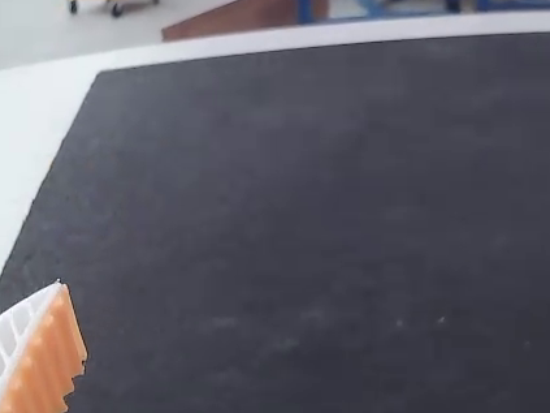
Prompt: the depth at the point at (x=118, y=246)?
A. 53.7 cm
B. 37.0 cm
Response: A. 53.7 cm

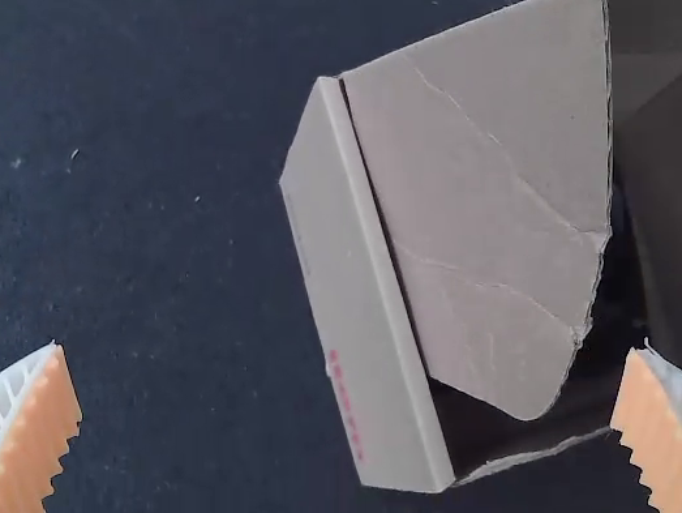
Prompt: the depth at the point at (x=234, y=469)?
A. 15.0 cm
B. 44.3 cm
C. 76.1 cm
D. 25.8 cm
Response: D. 25.8 cm

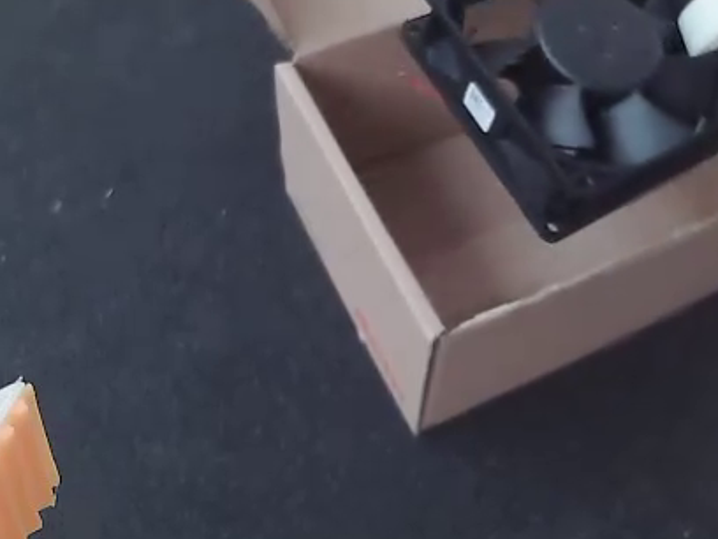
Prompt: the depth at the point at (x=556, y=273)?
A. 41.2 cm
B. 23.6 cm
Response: A. 41.2 cm

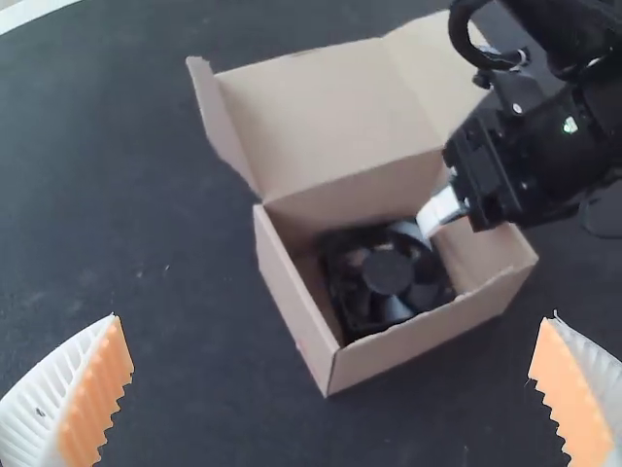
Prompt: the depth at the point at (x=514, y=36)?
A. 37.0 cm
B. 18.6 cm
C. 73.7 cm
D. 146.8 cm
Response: C. 73.7 cm

